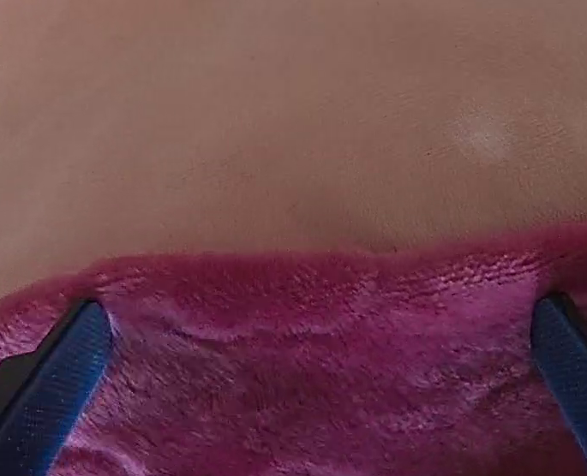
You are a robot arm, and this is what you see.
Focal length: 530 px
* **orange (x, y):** Not in the image.
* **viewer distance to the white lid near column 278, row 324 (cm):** Not found.
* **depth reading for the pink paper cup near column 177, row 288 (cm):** Not in this picture.
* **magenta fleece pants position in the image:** column 326, row 424
